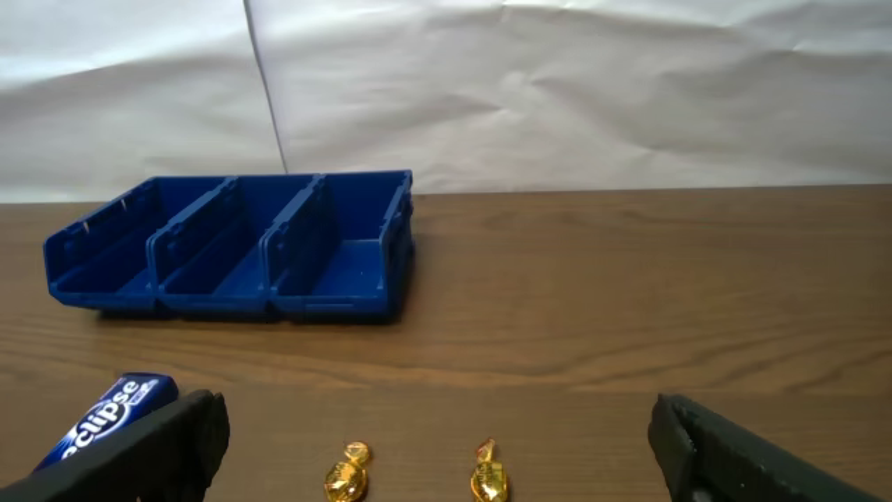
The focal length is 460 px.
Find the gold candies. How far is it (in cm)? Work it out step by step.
Position in the image: (346, 473)
Opposite edges: (331, 470), (367, 474)
Size in pixels = sqrt((367 - 331)^2 + (474 - 470)^2) = 36 px
Real size: about 2.1 cm
Distance = focal length * real size / size in pixels = 460 * 2.1 / 36 = 26.8 cm
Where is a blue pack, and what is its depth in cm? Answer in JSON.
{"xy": [113, 416], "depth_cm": 28.3}
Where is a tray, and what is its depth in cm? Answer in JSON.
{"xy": [342, 285], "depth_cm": 43.2}
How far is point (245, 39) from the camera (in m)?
0.528
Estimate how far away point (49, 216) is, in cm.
63.4
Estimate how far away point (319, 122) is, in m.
0.569
